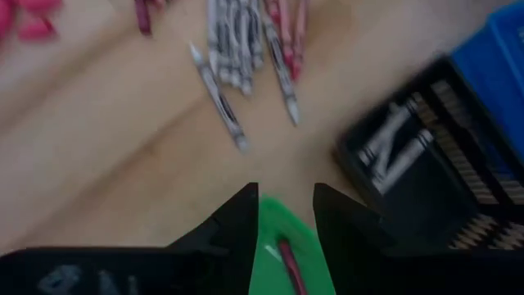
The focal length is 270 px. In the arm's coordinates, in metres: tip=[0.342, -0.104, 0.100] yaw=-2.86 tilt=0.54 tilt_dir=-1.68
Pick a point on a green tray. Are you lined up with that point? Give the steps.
Green tray: pixel (272, 277)
Where the gripper would land: (262, 194)
Error right in the picture ≈ 0.020 m
Error up in the picture ≈ -0.065 m
Picture right, in the arm's axes = (cos(yaw), sin(yaw)) = (cos(-2.86), sin(-2.86)) = (-0.961, -0.278)
Picture up, in the arm's axes = (-sin(yaw), cos(yaw)) = (0.278, -0.961)
Move = error right × picture right + error up × picture up = 0.020 × (-0.961, -0.278) + (-0.065) × (0.278, -0.961) = (-0.037, 0.057) m
New position = tip + move = (0.342, -0.104) + (-0.037, 0.057) = (0.305, -0.047) m
Distance to move = √((-0.037)² + 0.057²) = 0.068 m
Lined up (within 0.02 m)? 0.068 ≥ 0.02, so no
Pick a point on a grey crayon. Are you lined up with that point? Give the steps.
Grey crayon: pixel (205, 70)
Where the gripper would land: (262, 194)
Error right in the picture ≈ -0.036 m
Error up in the picture ≈ 0.095 m
Picture right, in the arm's axes = (cos(yaw), sin(yaw)) = (cos(-2.86), sin(-2.86)) = (-0.961, -0.278)
Picture up, in the arm's axes = (-sin(yaw), cos(yaw)) = (0.278, -0.961)
Move = error right × picture right + error up × picture up = -0.036 × (-0.961, -0.278) + 0.095 × (0.278, -0.961) = (0.061, -0.081) m
New position = tip + move = (0.342, -0.104) + (0.061, -0.081) = (0.403, -0.185) m
Distance to move = √(0.061² + (-0.081)²) = 0.101 m
Lined up (within 0.02 m)? 0.101 ≥ 0.02, so no
